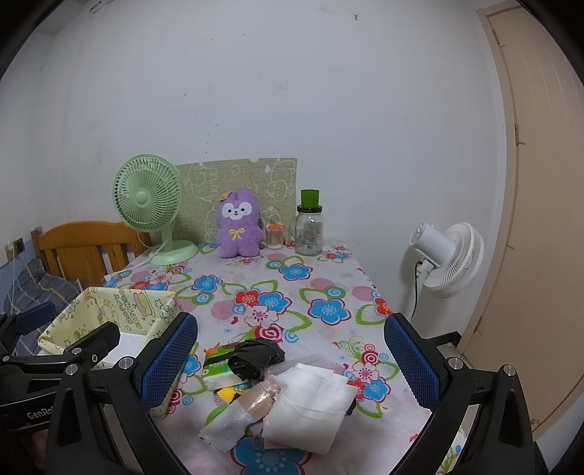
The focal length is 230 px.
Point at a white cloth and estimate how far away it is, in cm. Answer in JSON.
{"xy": [305, 418], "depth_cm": 16.9}
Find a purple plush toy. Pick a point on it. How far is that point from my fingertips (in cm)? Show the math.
Where the fingertips would meet: pixel (291, 312), depth ≈ 12.9 cm
Purple plush toy: pixel (240, 235), depth ≈ 63.6 cm
Ahead = object depth - fingertip depth = 63.6 - 12.9 = 50.7 cm
Right of the fingertips ≈ -14.4 cm
Down from the fingertips ≈ -8.0 cm
Distance = √(ahead² + right² + down²) = √(50.7² + (-14.4)² + (-8.0)²) = 53.3 cm
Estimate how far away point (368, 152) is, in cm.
69.3
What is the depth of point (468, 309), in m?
0.98
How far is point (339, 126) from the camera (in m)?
0.66
